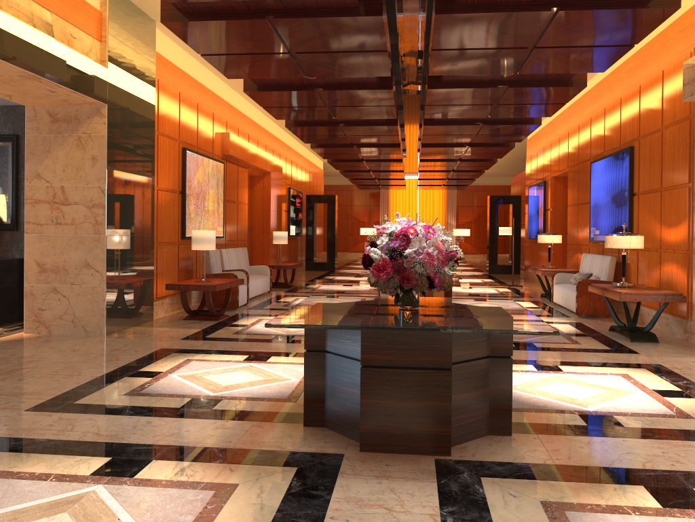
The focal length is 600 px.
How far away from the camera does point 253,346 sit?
6.57m

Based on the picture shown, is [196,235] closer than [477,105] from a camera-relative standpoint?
Yes

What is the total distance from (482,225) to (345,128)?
2008 cm

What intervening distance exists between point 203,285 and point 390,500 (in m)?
5.73

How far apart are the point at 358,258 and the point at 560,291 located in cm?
1960

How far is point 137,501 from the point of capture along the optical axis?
2.79m

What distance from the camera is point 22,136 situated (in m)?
8.35

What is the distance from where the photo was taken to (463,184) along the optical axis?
2458cm

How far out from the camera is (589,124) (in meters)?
11.2

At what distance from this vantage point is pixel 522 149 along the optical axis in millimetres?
20732

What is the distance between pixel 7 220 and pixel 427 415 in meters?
7.27

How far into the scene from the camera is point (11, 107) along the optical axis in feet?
27.4

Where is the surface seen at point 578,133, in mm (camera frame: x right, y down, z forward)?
(4577, -2044, 11910)

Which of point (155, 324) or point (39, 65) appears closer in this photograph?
point (39, 65)

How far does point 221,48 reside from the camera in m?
6.67

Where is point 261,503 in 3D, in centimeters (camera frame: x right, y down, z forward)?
(-40, 123, 278)

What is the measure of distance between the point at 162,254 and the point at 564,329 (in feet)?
18.9

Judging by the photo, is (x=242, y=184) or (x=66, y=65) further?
(x=242, y=184)

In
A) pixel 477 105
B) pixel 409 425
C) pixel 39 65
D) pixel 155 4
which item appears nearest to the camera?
pixel 409 425

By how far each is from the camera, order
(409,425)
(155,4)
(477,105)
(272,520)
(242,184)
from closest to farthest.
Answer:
1. (272,520)
2. (409,425)
3. (155,4)
4. (477,105)
5. (242,184)

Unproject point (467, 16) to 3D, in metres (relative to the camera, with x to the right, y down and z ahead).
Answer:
(1.12, -2.05, 5.61)

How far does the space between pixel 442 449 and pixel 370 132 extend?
929cm

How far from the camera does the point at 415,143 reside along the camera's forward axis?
19.5 metres
